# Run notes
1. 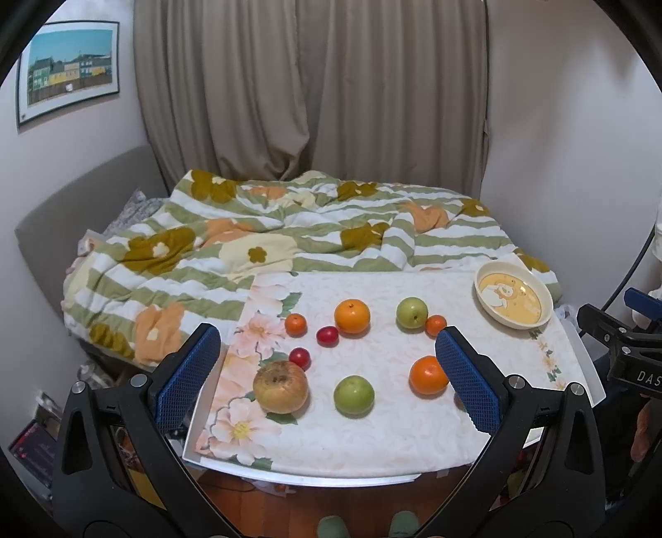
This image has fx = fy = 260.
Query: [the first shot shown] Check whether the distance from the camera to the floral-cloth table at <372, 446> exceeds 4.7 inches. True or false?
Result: True.
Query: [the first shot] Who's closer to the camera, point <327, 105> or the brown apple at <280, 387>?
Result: Looks like the brown apple at <280, 387>.
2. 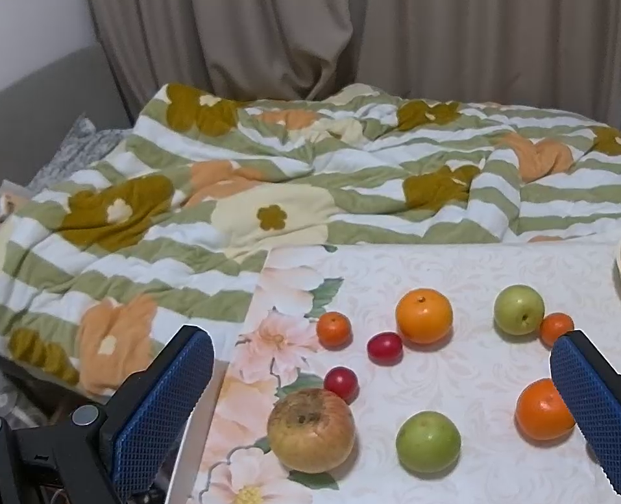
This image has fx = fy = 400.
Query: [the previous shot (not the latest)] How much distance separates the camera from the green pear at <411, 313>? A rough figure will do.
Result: Approximately 15 inches.
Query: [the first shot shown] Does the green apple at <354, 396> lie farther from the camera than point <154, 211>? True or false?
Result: False.
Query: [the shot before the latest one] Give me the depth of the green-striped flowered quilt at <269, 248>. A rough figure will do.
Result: Its depth is about 35 inches.
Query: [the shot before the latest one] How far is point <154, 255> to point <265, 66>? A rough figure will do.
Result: Around 43 inches.
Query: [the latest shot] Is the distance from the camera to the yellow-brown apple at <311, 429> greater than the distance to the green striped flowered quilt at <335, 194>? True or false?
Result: False.
